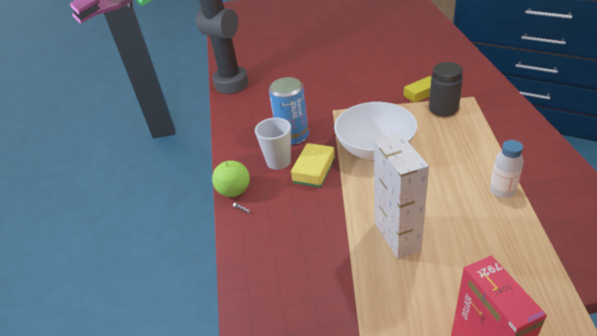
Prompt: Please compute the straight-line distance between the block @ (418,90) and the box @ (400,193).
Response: Roughly 462mm

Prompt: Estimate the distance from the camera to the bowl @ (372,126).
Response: Roughly 976mm

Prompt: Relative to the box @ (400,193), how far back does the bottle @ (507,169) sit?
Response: Roughly 123mm

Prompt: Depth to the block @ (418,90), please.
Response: Roughly 1041mm

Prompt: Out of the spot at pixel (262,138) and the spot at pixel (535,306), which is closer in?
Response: The spot at pixel (535,306)

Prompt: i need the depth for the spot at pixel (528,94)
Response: Roughly 2167mm

